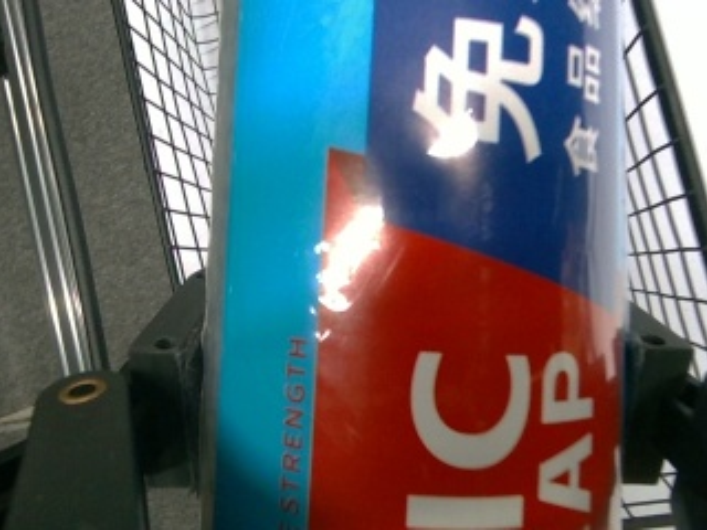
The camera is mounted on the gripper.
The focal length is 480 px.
**Question:** the depth at the spot at [89, 184]? No need to be exact.
**Answer:** Roughly 40 inches.

**Question:** Checking: how far is the spot at [14, 215] from my camera right now? No need to be exact.
**Answer:** Roughly 42 inches.

**Question:** what is distance of the spot at [127, 453] to the camera
No need to be exact.
**Answer:** Roughly 2 inches.

**Question:** Depth reading at the spot at [480, 422]? No need to be exact.
**Answer:** Roughly 2 inches.

**Question:** From the camera's point of view, is the spot at [142, 411] more than 2 inches away?
**Answer:** Yes.

